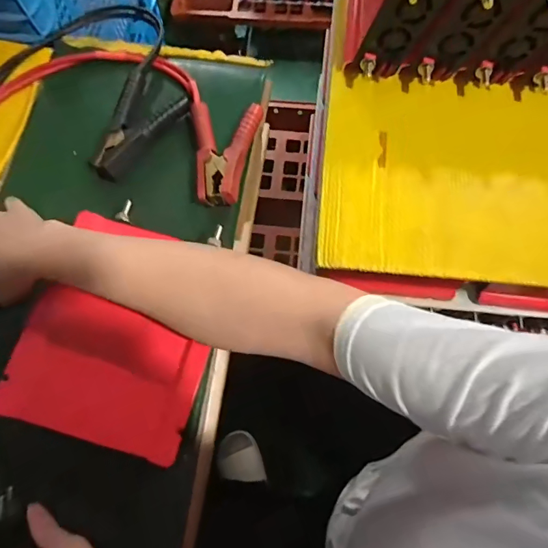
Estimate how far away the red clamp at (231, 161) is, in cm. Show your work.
Endpoints: (204, 102), (204, 204)
Actual size: about 12.4 cm
Apparent size = 204 - 102 = 102 px
Focal length: about 400 px
Distance from the camera = focal length * actual size / apparent size = 400 * 12.4 / 102 = 48.6 cm
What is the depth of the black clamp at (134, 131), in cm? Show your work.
Endpoints: (145, 74), (90, 164)
Actual size: about 13.3 cm
Apparent size = sqrt((145 - 90)^2 + (164 - 74)^2) = 105 px
Distance from the camera = focal length * actual size / apparent size = 400 * 13.3 / 105 = 50.7 cm
